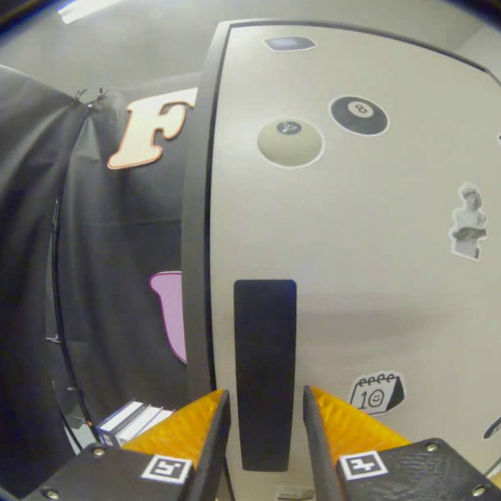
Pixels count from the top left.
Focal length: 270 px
Input: Point to a dark handle, then give the depth in centimeters.
Output: x=265, y=372, 14.7 cm
Input: Where in the image can you see the closed cabinet door?
Output: x=394, y=307
